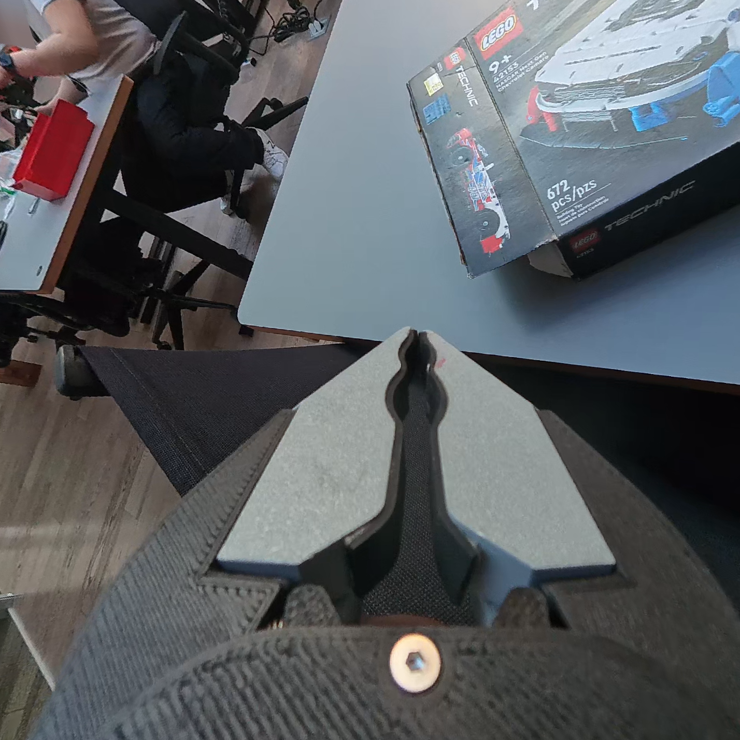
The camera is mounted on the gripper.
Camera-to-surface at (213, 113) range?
180.2 centimeters
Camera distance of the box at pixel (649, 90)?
27.3 centimeters
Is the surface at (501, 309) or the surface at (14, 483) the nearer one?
The surface at (501, 309)
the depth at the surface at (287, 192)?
66.2 centimeters
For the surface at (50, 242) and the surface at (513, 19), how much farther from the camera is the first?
108.1 centimeters
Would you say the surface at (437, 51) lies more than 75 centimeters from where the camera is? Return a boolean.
False
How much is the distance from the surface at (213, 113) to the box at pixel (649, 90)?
192.8 centimeters
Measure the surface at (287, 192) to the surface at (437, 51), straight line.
28.4 centimeters
